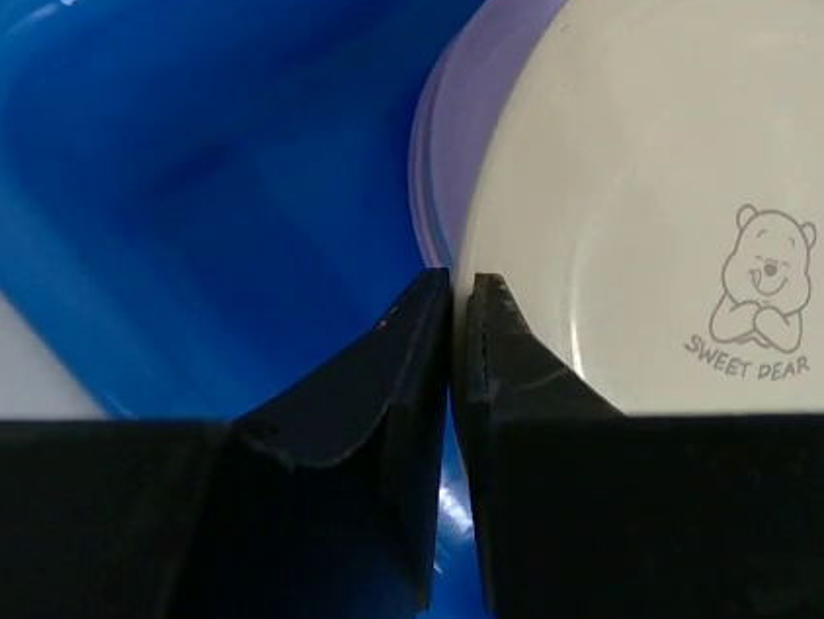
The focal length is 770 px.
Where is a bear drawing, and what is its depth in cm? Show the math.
Position in the image: (764, 299)
Opposite edges: (753, 341), (779, 211)
Size in the image = √((779 - 753)² + (341 - 211)²) = 133 px
Actual size ≈ 3.2 cm
Depth = focal length · actual size / size in the image = 770 · 3.2 / 133 = 18.5 cm
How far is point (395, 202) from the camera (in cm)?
31.5
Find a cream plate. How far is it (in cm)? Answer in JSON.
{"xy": [774, 184], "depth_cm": 18.1}
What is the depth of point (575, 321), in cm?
16.2
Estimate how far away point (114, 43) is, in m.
0.201
